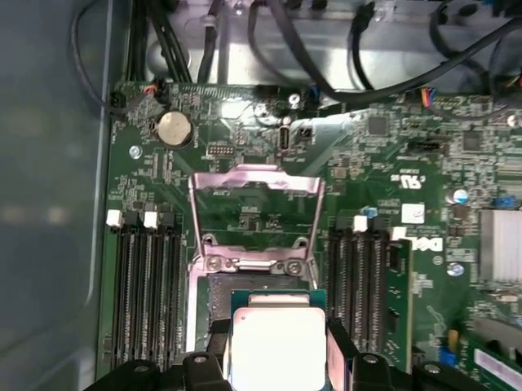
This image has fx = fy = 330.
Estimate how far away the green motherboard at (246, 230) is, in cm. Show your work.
Actual size: about 22.1 cm
Endpoints: (107, 230), (481, 230)
Size in the image = 481 - 107 = 374 px
Distance from the camera = focal length * actual size / size in the image = 330 * 22.1 / 374 = 19.5 cm
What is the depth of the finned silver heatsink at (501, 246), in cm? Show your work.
Actual size: about 4.0 cm
Endpoints: (501, 210), (501, 280)
Size in the image = 280 - 210 = 70 px
Distance from the camera = focal length * actual size / size in the image = 330 * 4.0 / 70 = 18.9 cm
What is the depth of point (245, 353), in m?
0.145
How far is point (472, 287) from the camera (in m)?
0.192
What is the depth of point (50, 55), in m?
0.142
